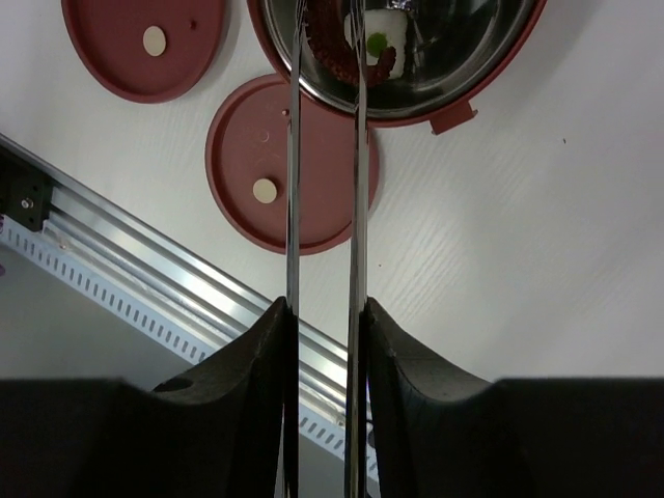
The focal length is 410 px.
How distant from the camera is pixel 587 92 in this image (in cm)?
25.7

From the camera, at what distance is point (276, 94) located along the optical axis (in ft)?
1.014

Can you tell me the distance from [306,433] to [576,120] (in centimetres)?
37.9

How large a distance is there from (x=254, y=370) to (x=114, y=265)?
1.335 ft

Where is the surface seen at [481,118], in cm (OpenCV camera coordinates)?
(10.5, -9.1, 27.9)

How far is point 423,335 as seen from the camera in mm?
356

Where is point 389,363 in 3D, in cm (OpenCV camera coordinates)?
(1.3, 2.4, 8.7)

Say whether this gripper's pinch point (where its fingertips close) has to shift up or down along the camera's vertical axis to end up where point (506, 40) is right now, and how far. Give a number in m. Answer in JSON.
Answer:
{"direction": "up", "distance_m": 0.118}

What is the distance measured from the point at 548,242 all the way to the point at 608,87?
4.23 inches

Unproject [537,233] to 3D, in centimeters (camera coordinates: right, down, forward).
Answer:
(15.3, -1.2, 29.7)

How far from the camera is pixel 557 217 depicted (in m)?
0.289

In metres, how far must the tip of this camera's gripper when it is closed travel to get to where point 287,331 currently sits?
0.023

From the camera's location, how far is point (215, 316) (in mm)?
416

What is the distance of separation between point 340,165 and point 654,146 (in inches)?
8.17

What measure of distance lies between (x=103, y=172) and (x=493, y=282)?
1.210 feet

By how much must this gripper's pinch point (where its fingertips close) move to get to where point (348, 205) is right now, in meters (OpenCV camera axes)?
(0.016, -0.056, 0.176)

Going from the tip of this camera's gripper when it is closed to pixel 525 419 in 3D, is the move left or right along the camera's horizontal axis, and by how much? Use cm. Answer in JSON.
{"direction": "right", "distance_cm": 1.8}

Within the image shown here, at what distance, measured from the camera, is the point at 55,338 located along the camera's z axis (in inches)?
19.91

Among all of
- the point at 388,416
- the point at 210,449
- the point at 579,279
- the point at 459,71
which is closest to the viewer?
the point at 210,449

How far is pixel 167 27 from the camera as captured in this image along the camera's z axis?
31.1 cm

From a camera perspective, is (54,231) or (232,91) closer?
(232,91)

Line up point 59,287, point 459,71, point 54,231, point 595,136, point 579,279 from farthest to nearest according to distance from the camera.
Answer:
1. point 59,287
2. point 54,231
3. point 579,279
4. point 595,136
5. point 459,71

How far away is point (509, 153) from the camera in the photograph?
282mm

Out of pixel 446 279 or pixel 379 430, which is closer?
pixel 379 430

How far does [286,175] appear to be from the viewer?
330mm

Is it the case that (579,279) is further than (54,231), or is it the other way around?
(54,231)

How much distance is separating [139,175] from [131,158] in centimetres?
1.7
